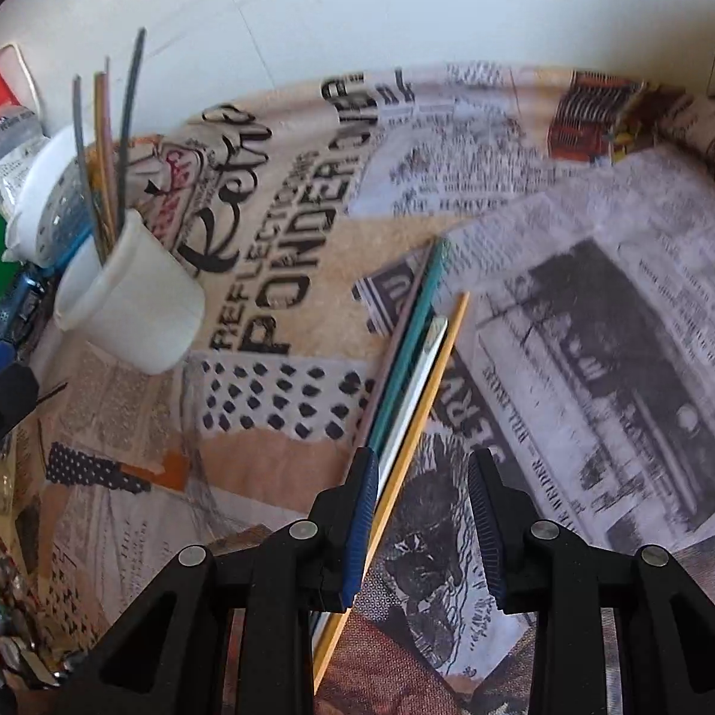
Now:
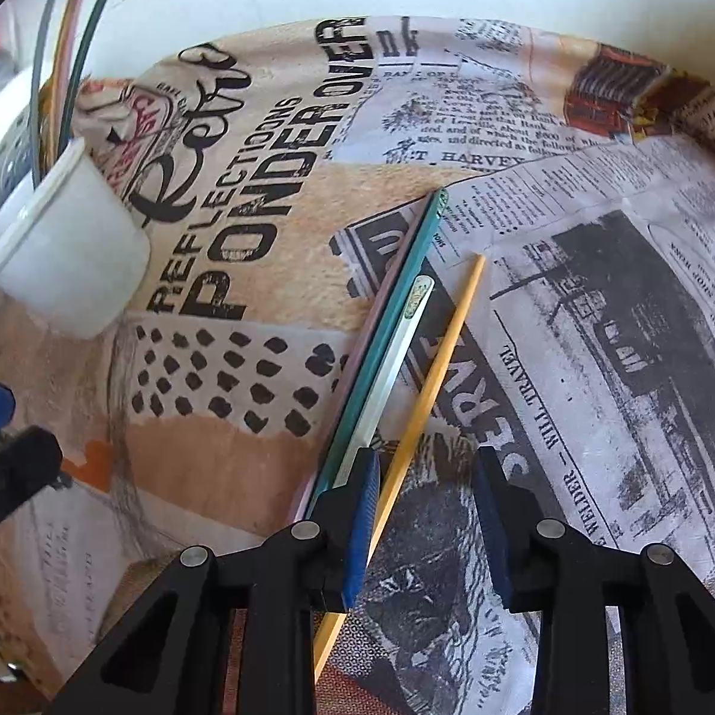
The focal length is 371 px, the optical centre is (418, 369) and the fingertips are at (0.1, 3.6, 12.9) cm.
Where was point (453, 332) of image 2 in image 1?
[444, 355]
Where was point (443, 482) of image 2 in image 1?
[440, 470]
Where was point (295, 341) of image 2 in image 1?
[330, 369]
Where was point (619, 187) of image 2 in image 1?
[592, 214]
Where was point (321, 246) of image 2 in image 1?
[345, 292]
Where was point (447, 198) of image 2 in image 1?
[443, 245]
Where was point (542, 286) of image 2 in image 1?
[517, 314]
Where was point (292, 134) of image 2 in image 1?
[314, 190]
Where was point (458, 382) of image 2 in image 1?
[451, 394]
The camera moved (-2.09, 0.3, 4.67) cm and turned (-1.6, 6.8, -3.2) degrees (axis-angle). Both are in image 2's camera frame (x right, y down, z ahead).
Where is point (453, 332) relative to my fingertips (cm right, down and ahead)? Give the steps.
Same point in image 1: (444, 355)
Lens distortion: small
Corrected for the turn = (444, 355) rotated by (1.6, -6.8, 3.2) degrees = (401, 345)
Shift in x = 401 − 453 = -52 px
Pixels from centre = 401 − 418 = -17 px
Depth = (focal length × move right − pixels from centre × move ahead) ÷ shift = (371 × (-2.09) − (-17) × 4.67) ÷ (-52) = (-775.39 − (-79.39)) ÷ (-52) = -696 ÷ (-52) = 13.4 cm
Right of the camera = (x − centre x) × depth ÷ focal length = (453 − 418) × 13.4 ÷ 371 = 1.3 cm
Down from the camera = (y − centre y) × depth ÷ focal length = (332 − 369) × 13.4 ÷ 371 = -1.3 cm
Offset = (right, down, depth) − fingertips = (1.3, -1.3, 13.4) − (0.1, 3.6, 12.9) = (1.2, -4.9, 0.5) cm
If I closed now, would that point be between the fingertips? no
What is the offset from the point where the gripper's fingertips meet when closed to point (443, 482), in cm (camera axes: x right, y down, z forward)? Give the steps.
Same point in image 1: (440, 470)
Lens distortion: small
Corrected for the turn = (440, 470) rotated by (1.6, -6.8, 3.2) degrees = (391, 459)
Shift in x = 391 − 443 = -52 px
Pixels from centre = 391 − 418 = -27 px
Depth = (focal length × move right − pixels from centre × move ahead) ÷ shift = (371 × (-2.09) − (-27) × 4.67) ÷ (-52) = (-775.39 − (-126.09)) ÷ (-52) = -649.3 ÷ (-52) = 12.5 cm
Right of the camera ≈ 0.9 cm
Down from the camera ≈ 4.0 cm
Offset = (right, down, depth) − fingertips = (0.9, 4.0, 12.5) − (0.1, 3.6, 12.9) = (0.8, 0.4, -0.4) cm
If I closed now, would that point be between the fingertips? yes
